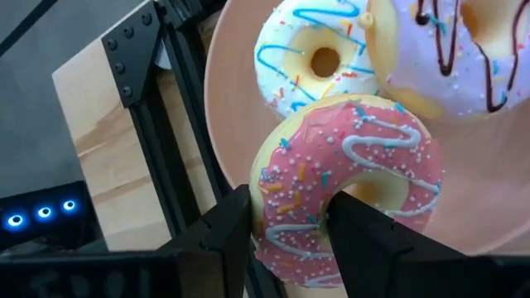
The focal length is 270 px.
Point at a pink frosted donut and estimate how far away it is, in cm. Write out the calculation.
Location: (356, 141)
Edge pixels: (256, 239), (424, 128)
Size in the image = sqrt((424 - 256)**2 + (239 - 128)**2) = 201 px
Actual size ~ 7.2 cm
Distance from the camera = focal length * actual size / size in the image = 270 * 7.2 / 201 = 9.7 cm
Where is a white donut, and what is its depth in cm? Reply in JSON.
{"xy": [311, 36], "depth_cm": 14.2}
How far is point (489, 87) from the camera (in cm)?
10.3
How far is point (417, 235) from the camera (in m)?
0.07
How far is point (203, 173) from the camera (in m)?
0.22
